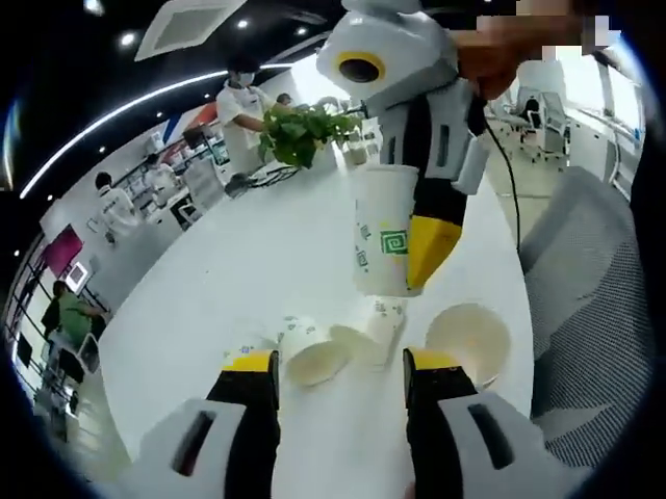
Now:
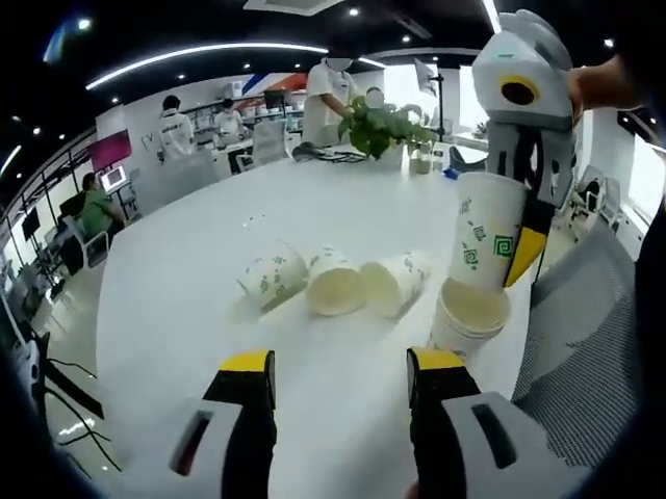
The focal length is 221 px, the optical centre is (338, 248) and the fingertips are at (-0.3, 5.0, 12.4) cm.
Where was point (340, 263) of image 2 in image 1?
[309, 334]
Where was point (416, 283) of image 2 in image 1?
[395, 321]
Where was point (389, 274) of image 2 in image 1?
[361, 331]
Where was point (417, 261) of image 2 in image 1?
[389, 299]
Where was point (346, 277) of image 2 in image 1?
[318, 348]
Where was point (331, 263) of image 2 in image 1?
[299, 337]
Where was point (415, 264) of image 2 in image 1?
[388, 304]
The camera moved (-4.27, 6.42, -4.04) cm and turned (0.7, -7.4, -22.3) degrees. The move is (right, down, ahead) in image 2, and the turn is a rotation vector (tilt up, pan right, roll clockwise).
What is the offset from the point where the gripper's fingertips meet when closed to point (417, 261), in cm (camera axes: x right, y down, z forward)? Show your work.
Match in image 1: (389, 299)
Lens distortion: small
Without the rotation = (389, 299) rotated by (-0.7, 7.4, 22.3) degrees = (395, 325)
Parallax in y = 325 - 261 = 64 px
Pixels from centre = 325 - 248 = 77 px
Depth = (focal length * move down - pixels from centre * move ahead) / parallax = (221 * 6.42 - 77 * (-4.04)) / 64 = (1418.82 - (-311.08)) / 64 = 1729.9 / 64 = 27.0 cm
Right of the camera ~ 10.2 cm
Down from the camera ~ 1.6 cm
From the fingertips = (right, down, depth) - fingertips = (10.2, 1.6, 27.0) - (-0.3, 5.0, 12.4) = (10.5, -3.4, 14.6) cm
Would the fingertips close on that exact spot? no
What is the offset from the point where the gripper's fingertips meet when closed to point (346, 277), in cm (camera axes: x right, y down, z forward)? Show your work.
Match in image 1: (318, 348)
Lens distortion: too large to triangulate
Estimated depth ~ 25.9 cm
Right of the camera = (x - centre x) * depth / focal length = (346 - 338) * 25.9 / 221 = 0.9 cm
Down from the camera = (y - centre y) * depth / focal length = (277 - 248) * 25.9 / 221 = 3.4 cm
From the fingertips = (right, down, depth) - fingertips = (0.9, 3.4, 25.9) - (-0.3, 5.0, 12.4) = (1.2, -1.6, 13.5) cm
Would the fingertips close on that exact spot? no
